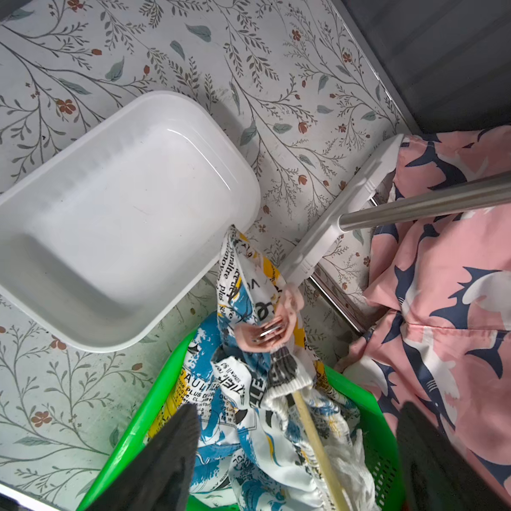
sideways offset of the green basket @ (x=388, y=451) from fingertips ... Right by 13.5 centimeters
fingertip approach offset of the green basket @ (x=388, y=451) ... 18.9 centimeters
